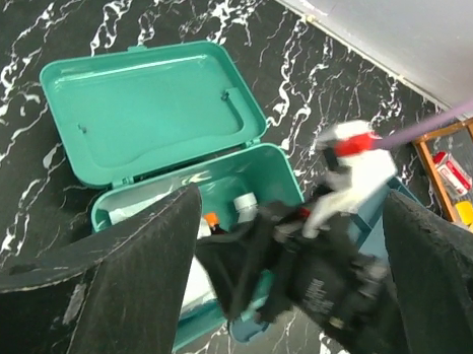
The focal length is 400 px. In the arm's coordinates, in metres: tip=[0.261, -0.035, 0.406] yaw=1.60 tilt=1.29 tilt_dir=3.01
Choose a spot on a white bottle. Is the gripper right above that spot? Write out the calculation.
White bottle: at (246, 202)
Where the gripper would land: (134, 270)
Gap right in the image ≈ 0.121 m
Gap up in the image ≈ 0.089 m
Image right, in the arm's axes = (cos(yaw), sin(yaw)) = (cos(1.60), sin(1.60)) = (-0.029, 1.000)
Image up, in the arm's axes = (-sin(yaw), cos(yaw)) = (-1.000, -0.029)
Move = gap right * image right + gap up * image up = 0.121 * (-0.029, 1.000) + 0.089 * (-1.000, -0.029) = (-0.093, 0.118) m
Goal = tip + move = (0.261, -0.035) + (-0.093, 0.118) = (0.168, 0.083) m
Length of the move = sqrt((-0.093)^2 + 0.118^2) = 0.150 m
Lined up (within 0.02 m)? 0.150 >= 0.02, so no
